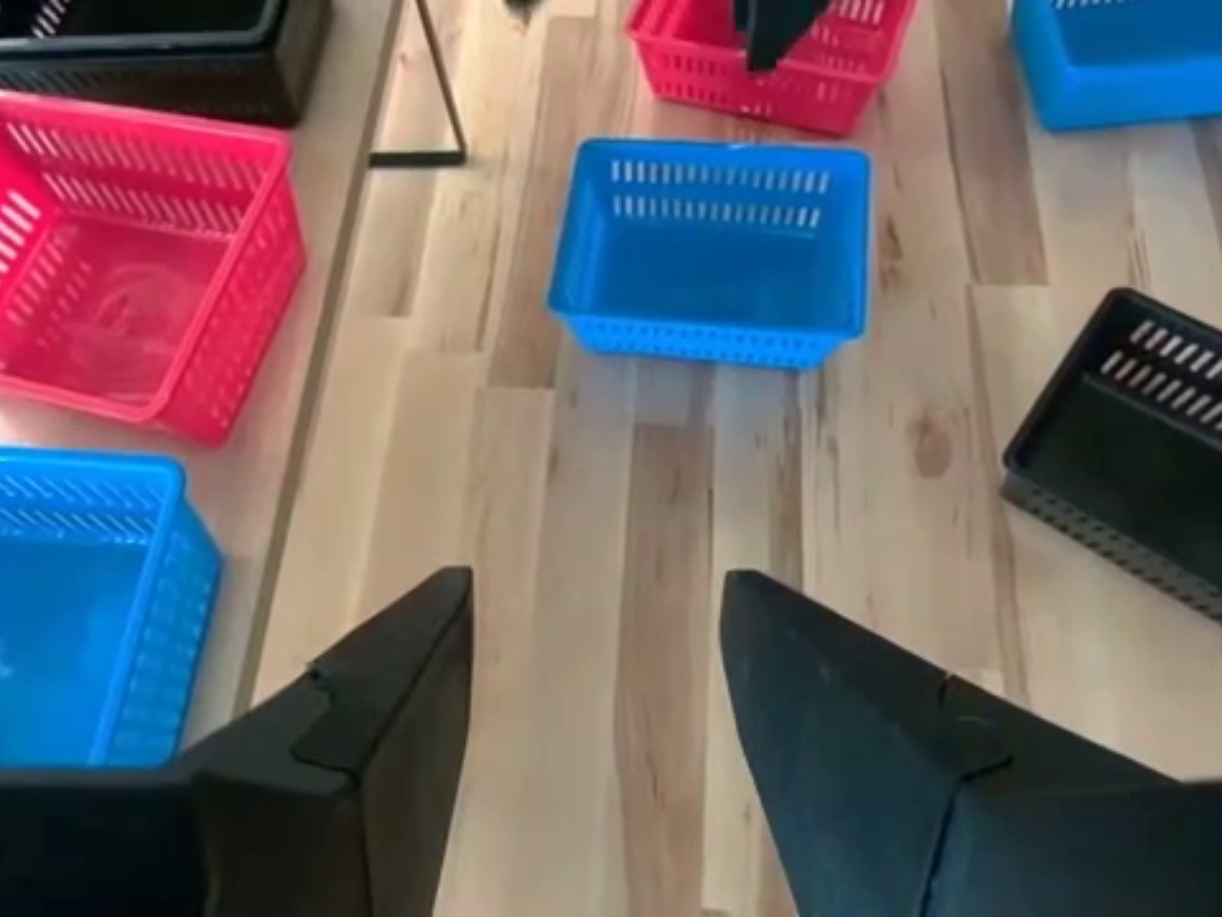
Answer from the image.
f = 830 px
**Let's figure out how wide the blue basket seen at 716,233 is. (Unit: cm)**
15

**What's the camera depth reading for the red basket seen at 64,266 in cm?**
35

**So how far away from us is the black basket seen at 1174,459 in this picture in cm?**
40

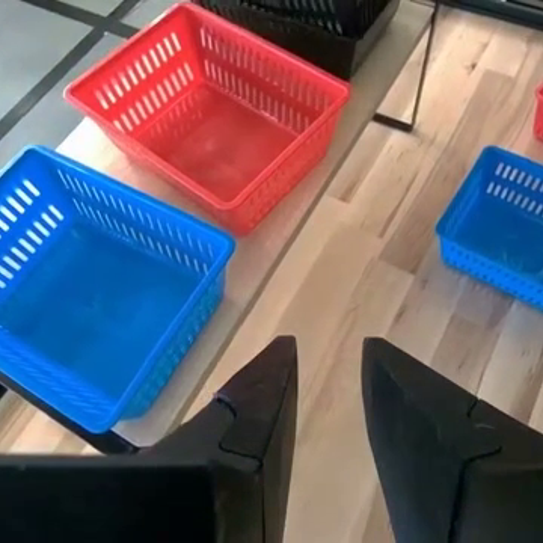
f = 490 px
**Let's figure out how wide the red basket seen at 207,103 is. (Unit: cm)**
15

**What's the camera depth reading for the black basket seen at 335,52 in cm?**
34

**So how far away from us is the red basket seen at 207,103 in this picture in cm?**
37

